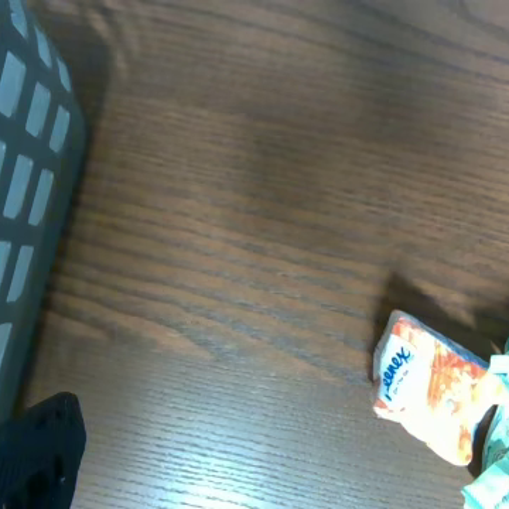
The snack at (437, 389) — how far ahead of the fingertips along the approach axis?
9.5 centimetres
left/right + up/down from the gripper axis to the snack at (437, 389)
6.4 centimetres right, 7.9 centimetres down
